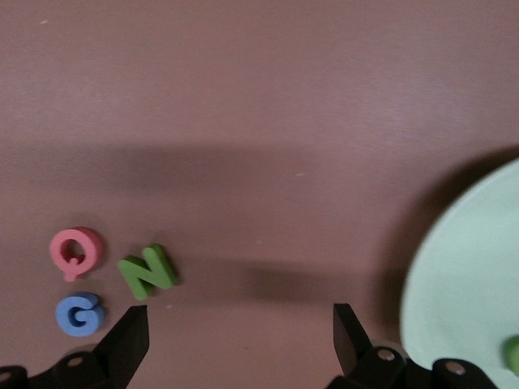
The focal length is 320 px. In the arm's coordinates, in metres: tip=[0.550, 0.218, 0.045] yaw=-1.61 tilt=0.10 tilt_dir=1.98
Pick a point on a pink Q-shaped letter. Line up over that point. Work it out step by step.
Pink Q-shaped letter: at (70, 265)
Spot straight below the gripper: (251, 271)
Offset right in the picture: about -0.123 m
Offset up in the picture: about 0.005 m
Picture right, in the arm's axes = (cos(yaw), sin(yaw)) = (cos(-1.61), sin(-1.61)) = (-0.039, -0.999)
Picture up, in the arm's axes = (-sin(yaw), cos(yaw)) = (0.999, -0.039)
Move = offset right * picture right + offset up * picture up = -0.123 * (-0.039, -0.999) + 0.005 * (0.999, -0.039) = (0.010, 0.123) m
Target = tip + move = (0.550, 0.218) + (0.010, 0.123) = (0.560, 0.341) m
Distance to move = sqrt(0.010^2 + 0.123^2) = 0.123 m
Lined up before the move (within 0.02 m)? 0.123 >= 0.02, so no
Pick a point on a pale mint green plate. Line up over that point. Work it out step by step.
Pale mint green plate: at (460, 300)
Spot straight below the gripper: (251, 271)
Offset right in the picture: about 0.137 m
Offset up in the picture: about -0.017 m
Picture right, in the arm's axes = (cos(yaw), sin(yaw)) = (cos(-1.61), sin(-1.61)) = (-0.039, -0.999)
Picture up, in the arm's axes = (-sin(yaw), cos(yaw)) = (0.999, -0.039)
Move = offset right * picture right + offset up * picture up = 0.137 * (-0.039, -0.999) + (-0.017) * (0.999, -0.039) = (-0.022, -0.136) m
Target = tip + move = (0.550, 0.218) + (-0.022, -0.136) = (0.528, 0.082) m
Distance to move = sqrt((-0.022)^2 + (-0.136)^2) = 0.138 m
Lined up before the move (within 0.02 m)? 0.138 >= 0.02, so no
